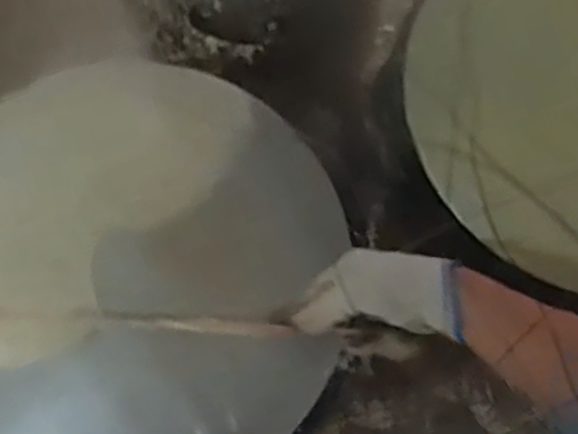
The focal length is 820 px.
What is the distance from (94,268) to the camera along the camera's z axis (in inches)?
26.42

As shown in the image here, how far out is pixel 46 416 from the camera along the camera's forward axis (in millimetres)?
660

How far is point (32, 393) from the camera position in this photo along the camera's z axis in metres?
0.662

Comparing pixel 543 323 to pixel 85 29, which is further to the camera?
pixel 85 29

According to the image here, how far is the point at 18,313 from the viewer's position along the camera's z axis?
2.187 feet

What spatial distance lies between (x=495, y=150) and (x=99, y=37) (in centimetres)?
80.4

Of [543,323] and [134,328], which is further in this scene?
[134,328]

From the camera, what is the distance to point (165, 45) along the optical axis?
1035 mm

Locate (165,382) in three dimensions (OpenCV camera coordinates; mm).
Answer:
(-102, 136, 665)

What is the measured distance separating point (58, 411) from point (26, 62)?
1.146 meters

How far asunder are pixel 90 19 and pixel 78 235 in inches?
40.95

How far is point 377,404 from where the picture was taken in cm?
151.1

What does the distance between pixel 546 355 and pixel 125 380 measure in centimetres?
32.9

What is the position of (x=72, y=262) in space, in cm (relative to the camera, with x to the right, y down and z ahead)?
(-17.8, 3.7, 67.0)

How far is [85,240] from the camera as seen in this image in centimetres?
67.2

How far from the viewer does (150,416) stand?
0.658 meters

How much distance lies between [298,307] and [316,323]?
23 millimetres

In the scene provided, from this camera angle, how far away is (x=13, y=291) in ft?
2.188

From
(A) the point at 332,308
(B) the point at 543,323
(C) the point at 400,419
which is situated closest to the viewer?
(B) the point at 543,323

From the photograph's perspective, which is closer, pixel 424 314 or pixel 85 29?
pixel 424 314

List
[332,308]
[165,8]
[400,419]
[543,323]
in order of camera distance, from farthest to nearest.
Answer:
[400,419]
[165,8]
[332,308]
[543,323]

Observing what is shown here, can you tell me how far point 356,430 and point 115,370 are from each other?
90.7 cm

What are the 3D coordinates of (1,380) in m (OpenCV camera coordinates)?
(-0.237, 0.135, 0.662)
